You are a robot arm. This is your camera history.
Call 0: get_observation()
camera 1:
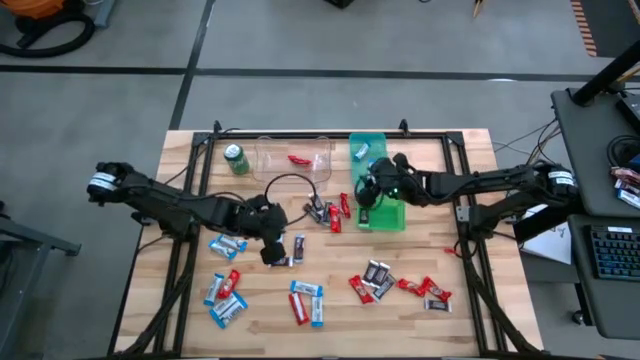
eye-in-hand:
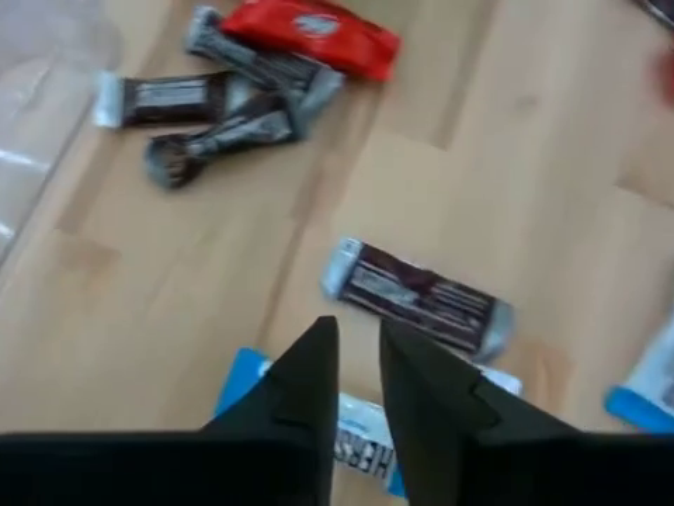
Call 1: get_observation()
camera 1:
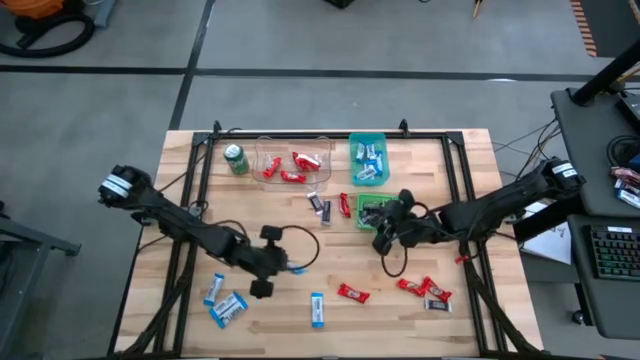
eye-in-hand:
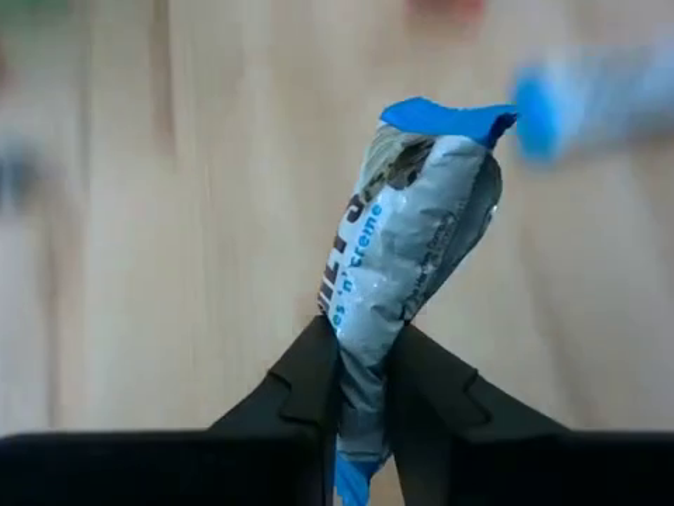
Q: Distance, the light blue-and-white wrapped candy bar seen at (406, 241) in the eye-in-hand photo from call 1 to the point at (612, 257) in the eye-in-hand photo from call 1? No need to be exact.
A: 118 millimetres.
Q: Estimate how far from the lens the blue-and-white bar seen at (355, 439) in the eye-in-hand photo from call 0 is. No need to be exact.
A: 198 millimetres.
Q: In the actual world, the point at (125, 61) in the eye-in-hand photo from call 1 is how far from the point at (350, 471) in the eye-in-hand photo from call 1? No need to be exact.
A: 213 millimetres.
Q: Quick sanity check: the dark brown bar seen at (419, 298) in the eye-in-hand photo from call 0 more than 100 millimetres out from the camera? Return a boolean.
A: True
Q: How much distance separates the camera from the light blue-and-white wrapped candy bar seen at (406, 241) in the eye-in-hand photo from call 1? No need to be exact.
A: 83 millimetres.
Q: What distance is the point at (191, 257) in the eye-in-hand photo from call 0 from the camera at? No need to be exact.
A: 223 millimetres.
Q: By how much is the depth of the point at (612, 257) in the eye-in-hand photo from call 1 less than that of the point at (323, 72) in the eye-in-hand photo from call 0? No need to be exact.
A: 75 millimetres.
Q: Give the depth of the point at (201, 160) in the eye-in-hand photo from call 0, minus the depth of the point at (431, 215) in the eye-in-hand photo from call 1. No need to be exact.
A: 143 millimetres.
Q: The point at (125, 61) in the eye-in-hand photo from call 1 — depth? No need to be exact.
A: 217 millimetres.
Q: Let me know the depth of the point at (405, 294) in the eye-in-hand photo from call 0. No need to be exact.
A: 213 millimetres.
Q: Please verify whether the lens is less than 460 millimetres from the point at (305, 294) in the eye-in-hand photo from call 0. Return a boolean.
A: True
